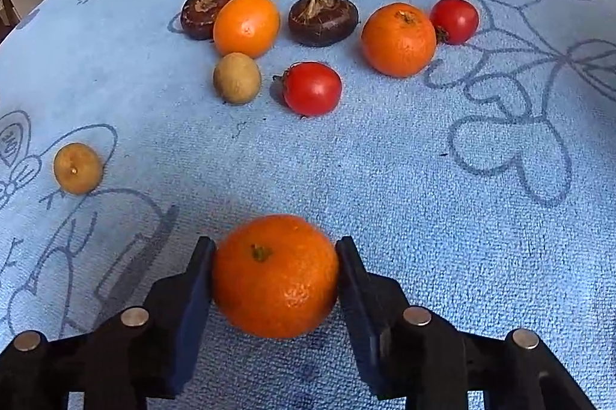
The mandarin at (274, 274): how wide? ~3.6 centimeters
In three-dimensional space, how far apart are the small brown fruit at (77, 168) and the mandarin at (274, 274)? ~12.4 centimeters
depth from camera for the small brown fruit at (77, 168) ~16.7 centimeters
